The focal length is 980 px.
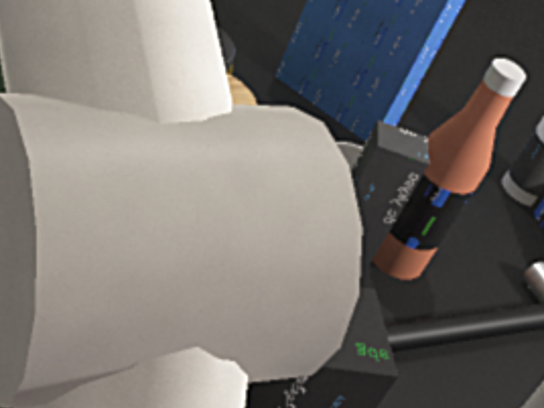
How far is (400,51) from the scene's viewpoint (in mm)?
1025

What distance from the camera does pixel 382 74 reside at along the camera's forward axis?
3.438ft

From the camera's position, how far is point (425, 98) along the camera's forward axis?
1213mm

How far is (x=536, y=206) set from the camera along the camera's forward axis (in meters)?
1.106

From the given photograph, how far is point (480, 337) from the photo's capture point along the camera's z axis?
905 mm

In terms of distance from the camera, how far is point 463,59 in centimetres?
132.6
